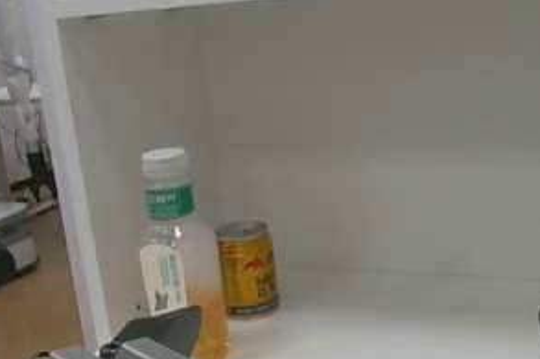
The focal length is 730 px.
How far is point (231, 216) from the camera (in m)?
0.906
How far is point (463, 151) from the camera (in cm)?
78.1
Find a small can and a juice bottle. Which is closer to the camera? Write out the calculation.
Small can: pixel (244, 240), depth ≈ 74.4 cm
Juice bottle: pixel (177, 249), depth ≈ 62.8 cm
Comparison: 62.8 < 74.4
Closer to the camera: juice bottle
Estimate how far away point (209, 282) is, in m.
0.655
